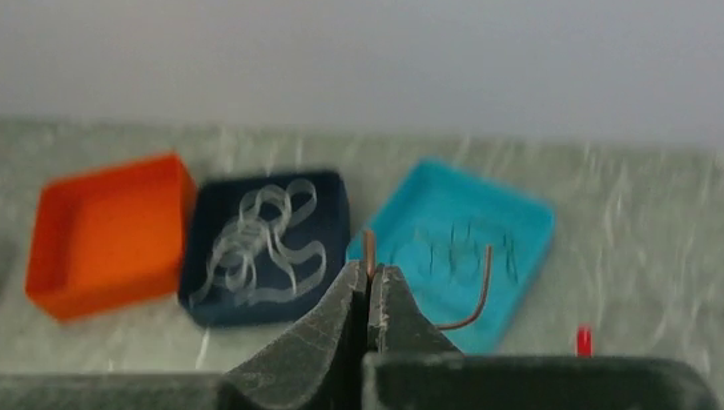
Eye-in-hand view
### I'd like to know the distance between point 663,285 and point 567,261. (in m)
0.107 metres.

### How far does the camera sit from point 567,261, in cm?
66.5 centimetres.

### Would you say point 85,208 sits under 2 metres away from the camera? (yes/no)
Yes.

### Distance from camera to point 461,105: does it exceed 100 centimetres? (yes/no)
No.

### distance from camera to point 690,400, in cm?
3.2 centimetres.

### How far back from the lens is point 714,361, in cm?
57.1 centimetres.

